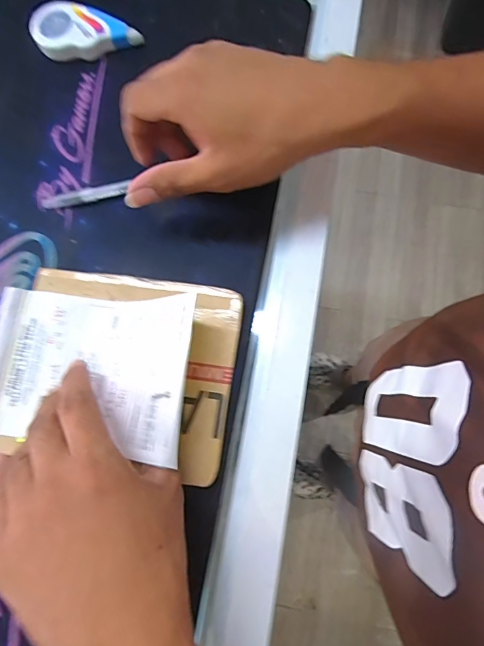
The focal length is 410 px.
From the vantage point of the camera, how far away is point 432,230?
1.45 meters

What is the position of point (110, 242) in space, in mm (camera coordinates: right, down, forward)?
(-103, -63, 327)

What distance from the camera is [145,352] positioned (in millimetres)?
279

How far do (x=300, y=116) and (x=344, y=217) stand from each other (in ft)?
4.26

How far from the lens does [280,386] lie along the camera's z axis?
0.30 meters

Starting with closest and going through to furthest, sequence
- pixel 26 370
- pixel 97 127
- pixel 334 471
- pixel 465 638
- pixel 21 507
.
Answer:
1. pixel 21 507
2. pixel 465 638
3. pixel 26 370
4. pixel 97 127
5. pixel 334 471

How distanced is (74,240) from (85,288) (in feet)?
0.15

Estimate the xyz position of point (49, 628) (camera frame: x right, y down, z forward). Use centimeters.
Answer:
(-8.6, 13.8, 18.8)

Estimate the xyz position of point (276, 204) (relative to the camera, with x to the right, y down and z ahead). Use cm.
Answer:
(2.7, -9.2, 32.3)

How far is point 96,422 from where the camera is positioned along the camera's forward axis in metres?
0.23

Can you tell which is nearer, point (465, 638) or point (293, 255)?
point (465, 638)

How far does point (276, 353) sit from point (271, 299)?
1.64 inches

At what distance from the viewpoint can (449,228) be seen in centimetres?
143.3

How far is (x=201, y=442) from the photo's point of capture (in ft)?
0.94

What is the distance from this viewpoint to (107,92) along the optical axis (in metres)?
0.36

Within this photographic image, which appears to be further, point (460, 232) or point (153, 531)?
point (460, 232)

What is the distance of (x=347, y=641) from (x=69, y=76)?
1454 mm

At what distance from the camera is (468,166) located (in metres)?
0.32

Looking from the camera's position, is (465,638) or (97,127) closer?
(465,638)

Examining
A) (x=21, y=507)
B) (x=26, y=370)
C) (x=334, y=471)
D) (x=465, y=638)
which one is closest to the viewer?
(x=21, y=507)

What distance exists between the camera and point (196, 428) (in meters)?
0.29

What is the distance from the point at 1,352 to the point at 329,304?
3.913 ft

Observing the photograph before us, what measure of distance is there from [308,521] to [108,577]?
1192 mm
